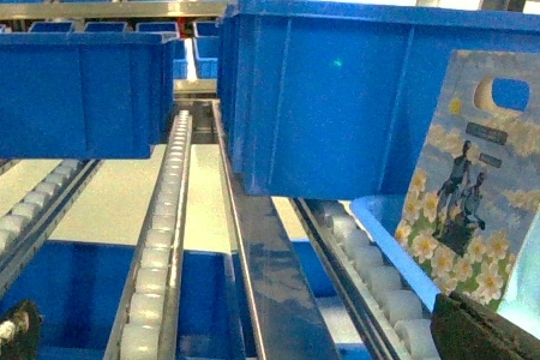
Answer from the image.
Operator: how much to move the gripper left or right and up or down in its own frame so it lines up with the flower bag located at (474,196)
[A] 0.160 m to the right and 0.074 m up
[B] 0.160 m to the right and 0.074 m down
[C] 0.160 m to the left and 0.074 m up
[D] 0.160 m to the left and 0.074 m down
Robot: [B]
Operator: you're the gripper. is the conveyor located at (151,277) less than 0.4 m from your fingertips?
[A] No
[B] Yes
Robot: [B]
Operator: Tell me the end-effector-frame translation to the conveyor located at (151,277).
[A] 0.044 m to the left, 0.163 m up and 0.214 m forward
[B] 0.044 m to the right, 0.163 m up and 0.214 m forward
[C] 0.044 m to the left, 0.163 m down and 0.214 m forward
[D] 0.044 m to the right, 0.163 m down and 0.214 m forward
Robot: [C]
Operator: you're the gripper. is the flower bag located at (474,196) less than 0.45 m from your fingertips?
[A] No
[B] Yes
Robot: [B]
